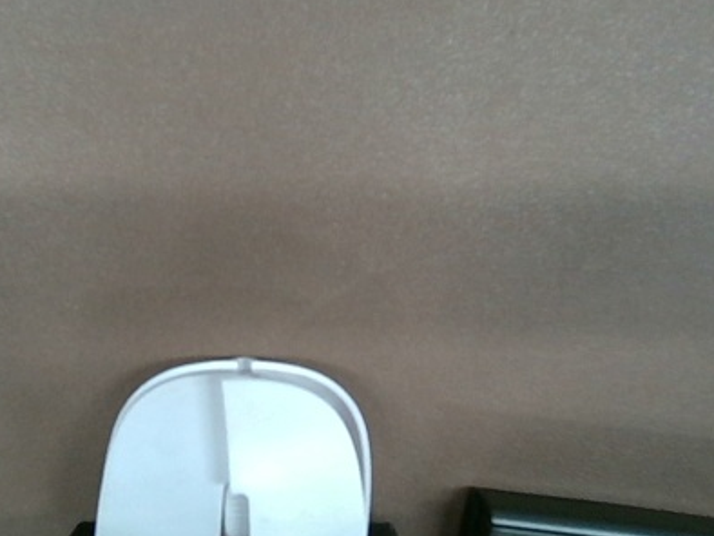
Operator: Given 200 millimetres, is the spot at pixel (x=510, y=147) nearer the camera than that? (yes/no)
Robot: yes
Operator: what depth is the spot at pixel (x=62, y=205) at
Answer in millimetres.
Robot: 137 millimetres or so.
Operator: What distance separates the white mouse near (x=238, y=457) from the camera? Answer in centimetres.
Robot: That's 12.8 centimetres.
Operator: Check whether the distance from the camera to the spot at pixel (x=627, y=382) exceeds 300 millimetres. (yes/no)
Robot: no
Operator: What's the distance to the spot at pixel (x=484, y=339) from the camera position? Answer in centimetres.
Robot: Around 15.2 centimetres.
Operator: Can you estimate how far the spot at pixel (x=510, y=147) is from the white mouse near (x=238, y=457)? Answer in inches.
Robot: Roughly 3.2 inches in a straight line.
